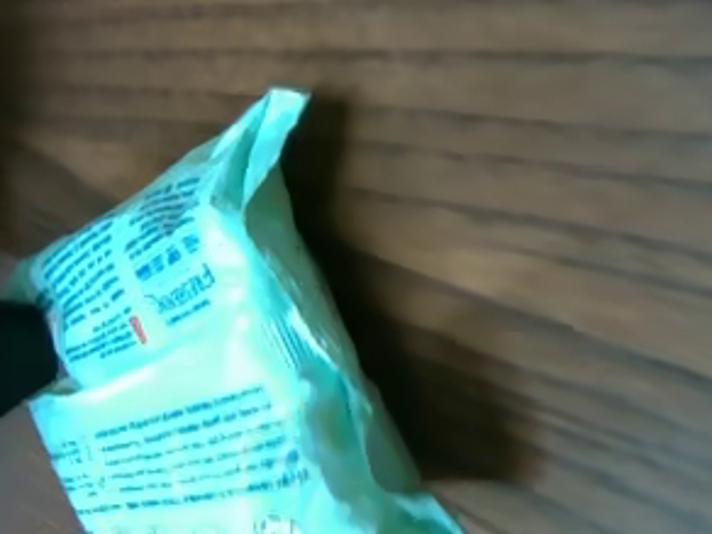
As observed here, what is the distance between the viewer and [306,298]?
0.399 ft

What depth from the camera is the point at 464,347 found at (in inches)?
5.06

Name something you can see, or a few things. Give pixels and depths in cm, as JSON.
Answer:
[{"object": "packet", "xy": [225, 405], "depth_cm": 13.3}]

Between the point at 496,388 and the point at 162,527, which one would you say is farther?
the point at 162,527

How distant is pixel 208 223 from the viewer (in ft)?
0.40

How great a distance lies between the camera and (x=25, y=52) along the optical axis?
0.620ft

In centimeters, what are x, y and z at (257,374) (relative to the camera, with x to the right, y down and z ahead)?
(-1.5, 1.7, 12.4)

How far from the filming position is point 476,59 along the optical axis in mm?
113

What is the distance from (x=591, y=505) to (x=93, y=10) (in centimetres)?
13.5

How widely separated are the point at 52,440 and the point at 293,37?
0.11m

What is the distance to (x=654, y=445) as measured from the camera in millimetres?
110

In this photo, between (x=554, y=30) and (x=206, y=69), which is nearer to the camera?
(x=554, y=30)

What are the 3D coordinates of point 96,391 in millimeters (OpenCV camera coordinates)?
(-52, 25, 166)

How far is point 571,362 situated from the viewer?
0.380 feet

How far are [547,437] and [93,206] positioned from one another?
4.67 inches

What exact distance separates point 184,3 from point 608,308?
95mm

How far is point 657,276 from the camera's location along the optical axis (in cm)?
10.3

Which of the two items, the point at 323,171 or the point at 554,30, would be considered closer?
the point at 554,30
